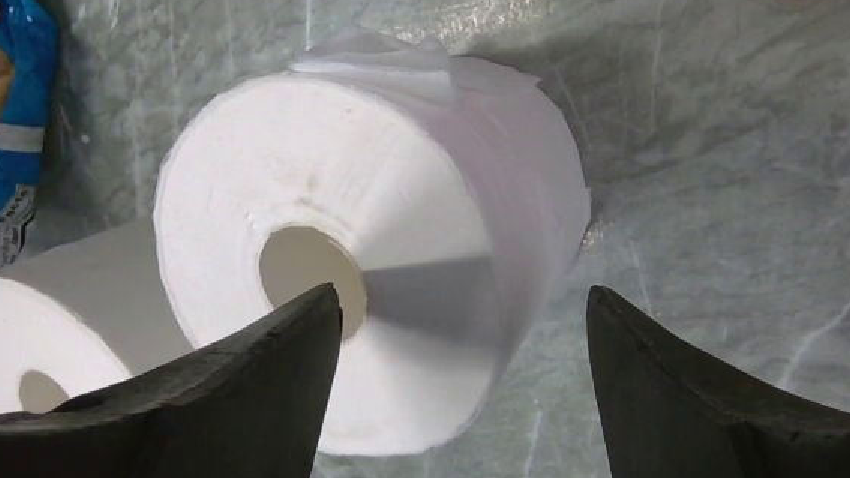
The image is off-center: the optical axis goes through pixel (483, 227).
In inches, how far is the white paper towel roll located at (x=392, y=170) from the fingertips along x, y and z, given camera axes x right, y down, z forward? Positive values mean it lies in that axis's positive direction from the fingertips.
-0.6, -1.3, -0.5
